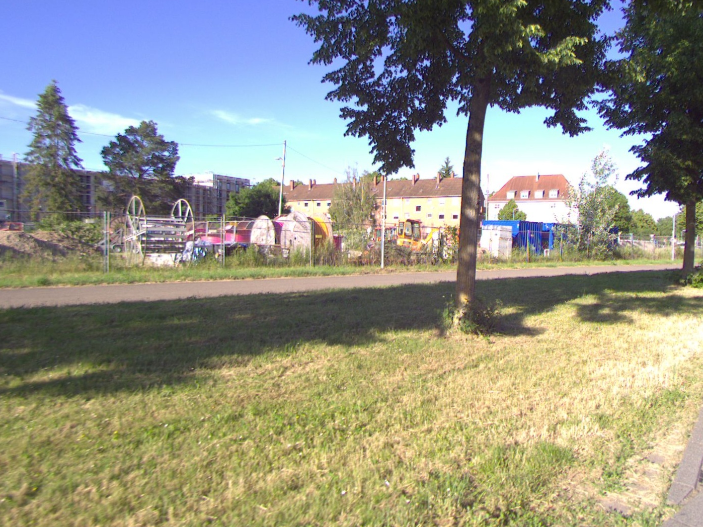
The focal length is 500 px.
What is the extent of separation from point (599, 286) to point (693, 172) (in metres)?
4.33

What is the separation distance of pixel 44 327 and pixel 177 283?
5.95 meters

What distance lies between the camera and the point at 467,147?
7.95 metres

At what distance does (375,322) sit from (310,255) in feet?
36.6

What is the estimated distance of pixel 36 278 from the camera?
12858 millimetres

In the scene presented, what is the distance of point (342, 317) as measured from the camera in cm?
872

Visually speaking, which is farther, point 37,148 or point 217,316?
point 37,148

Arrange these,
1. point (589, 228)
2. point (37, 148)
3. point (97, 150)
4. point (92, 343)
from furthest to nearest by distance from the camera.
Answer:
point (97, 150) > point (37, 148) > point (589, 228) > point (92, 343)

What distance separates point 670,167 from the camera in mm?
12799

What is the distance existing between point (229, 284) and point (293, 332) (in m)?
6.42

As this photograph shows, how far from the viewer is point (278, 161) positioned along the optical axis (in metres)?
41.0

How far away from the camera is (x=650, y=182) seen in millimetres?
13148

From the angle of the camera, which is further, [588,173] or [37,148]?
[37,148]

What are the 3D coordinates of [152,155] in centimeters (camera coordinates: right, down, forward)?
(-2688, -1416, 6955)

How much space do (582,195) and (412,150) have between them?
2446 centimetres

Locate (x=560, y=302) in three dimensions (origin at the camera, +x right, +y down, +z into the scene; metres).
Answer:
(4.54, 0.83, 10.61)

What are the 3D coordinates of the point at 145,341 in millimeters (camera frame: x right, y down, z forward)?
(-2774, 1011, 6999)

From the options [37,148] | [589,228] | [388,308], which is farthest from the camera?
[37,148]

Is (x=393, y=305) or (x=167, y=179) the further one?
(x=167, y=179)

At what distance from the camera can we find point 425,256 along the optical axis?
23004 millimetres

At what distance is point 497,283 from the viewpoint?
13719 mm

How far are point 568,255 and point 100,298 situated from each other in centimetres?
2680

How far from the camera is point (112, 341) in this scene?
6959 mm
